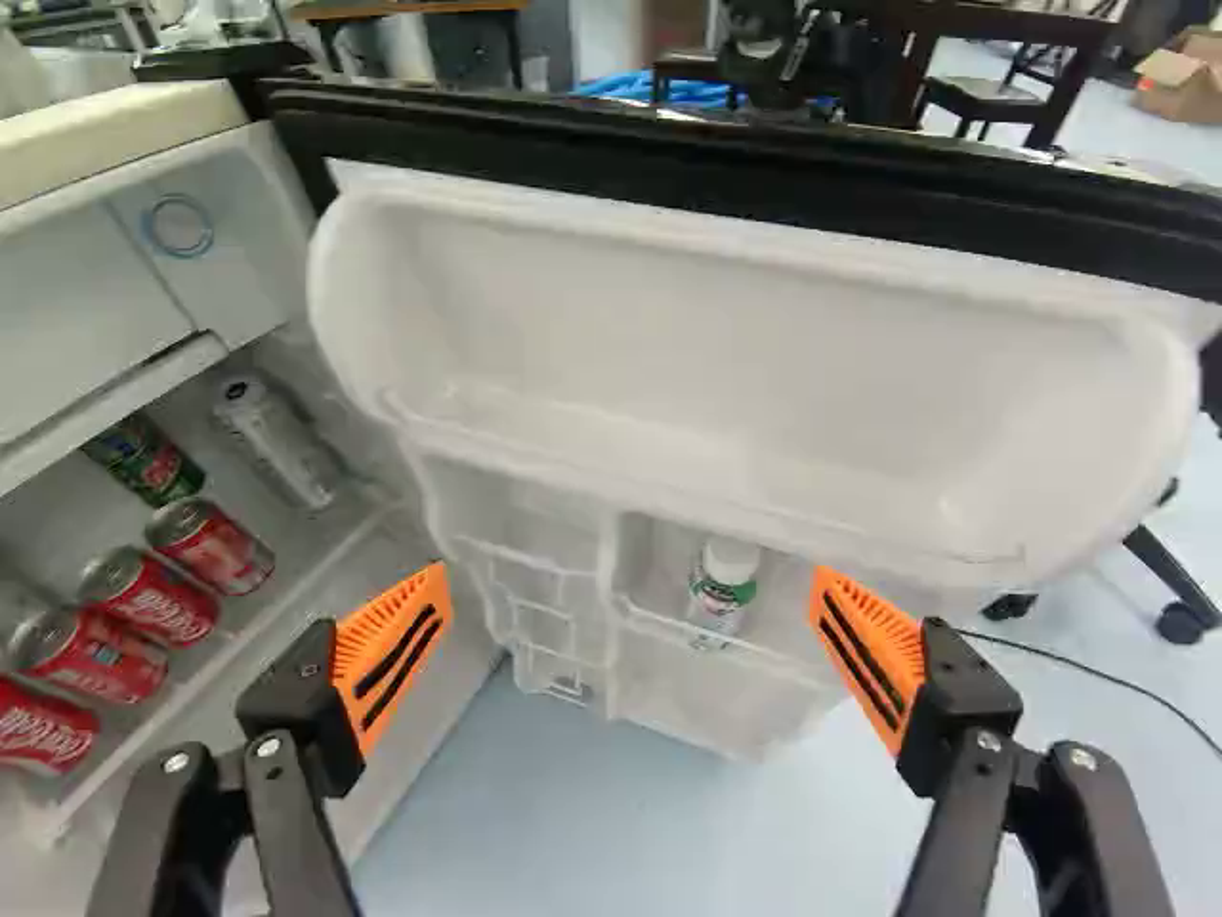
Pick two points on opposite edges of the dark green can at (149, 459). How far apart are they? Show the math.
Physical size ≈ 6.4 cm
Edge pixels: (125, 486), (168, 439)
Apparent size = sqrt((168 - 125)^2 + (486 - 439)^2) = 64 px
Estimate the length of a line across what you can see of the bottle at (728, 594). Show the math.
Physical size ≈ 4.6 cm
Edge pixels: (690, 590), (753, 598)
Apparent size = sqrt((753 - 690)^2 + (598 - 590)^2) = 64 px
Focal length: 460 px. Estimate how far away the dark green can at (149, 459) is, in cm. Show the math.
Distance from the camera = focal length * physical size / apparent size = 460 * 6.4 / 64 = 46.0 cm
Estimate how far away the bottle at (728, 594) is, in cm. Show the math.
Distance from the camera = focal length * physical size / apparent size = 460 * 4.6 / 64 = 33.1 cm
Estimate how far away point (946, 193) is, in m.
0.172
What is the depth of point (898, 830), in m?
0.670
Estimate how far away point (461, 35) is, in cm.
231.8
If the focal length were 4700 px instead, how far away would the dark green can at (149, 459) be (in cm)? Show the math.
Distance from the camera = focal length * physical size / apparent size = 4700 * 6.4 / 64 = 470.0 cm
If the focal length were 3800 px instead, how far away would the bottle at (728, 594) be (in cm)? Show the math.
Distance from the camera = focal length * physical size / apparent size = 3800 * 4.6 / 64 = 273.1 cm
